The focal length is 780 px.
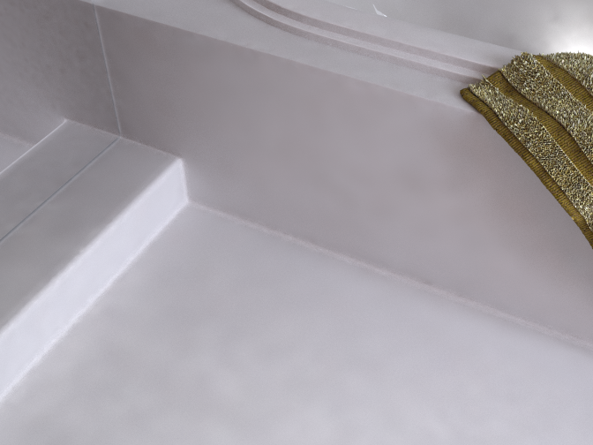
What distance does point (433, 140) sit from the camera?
4.58 feet

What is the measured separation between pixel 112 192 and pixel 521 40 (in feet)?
3.79

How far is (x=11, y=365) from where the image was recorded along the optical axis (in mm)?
1443

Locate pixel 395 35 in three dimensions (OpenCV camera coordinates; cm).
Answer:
(18, -34, 144)

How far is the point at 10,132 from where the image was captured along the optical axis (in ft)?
4.89

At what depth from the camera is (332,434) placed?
4.51 ft

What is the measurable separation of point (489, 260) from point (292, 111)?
18.8 inches

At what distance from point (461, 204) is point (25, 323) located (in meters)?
0.83

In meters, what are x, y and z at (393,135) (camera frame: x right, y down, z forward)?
(0.18, -0.16, 1.43)

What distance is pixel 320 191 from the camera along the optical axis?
5.29 ft

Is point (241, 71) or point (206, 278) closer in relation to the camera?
point (241, 71)

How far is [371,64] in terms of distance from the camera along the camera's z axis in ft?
4.68

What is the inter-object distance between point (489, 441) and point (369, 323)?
0.34 m

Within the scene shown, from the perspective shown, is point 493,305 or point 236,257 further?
point 236,257

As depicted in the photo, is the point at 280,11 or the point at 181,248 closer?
the point at 280,11

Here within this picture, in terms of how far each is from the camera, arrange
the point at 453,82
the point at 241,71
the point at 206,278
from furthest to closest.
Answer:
the point at 206,278, the point at 241,71, the point at 453,82

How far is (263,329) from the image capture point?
1.56 m

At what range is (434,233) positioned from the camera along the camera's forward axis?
5.03 ft

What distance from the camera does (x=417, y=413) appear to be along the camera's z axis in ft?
4.61

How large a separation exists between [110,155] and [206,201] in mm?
233

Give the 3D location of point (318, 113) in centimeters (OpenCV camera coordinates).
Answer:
(4, -21, 149)

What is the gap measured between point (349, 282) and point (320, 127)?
0.34 meters

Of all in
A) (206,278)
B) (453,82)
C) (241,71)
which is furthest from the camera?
(206,278)
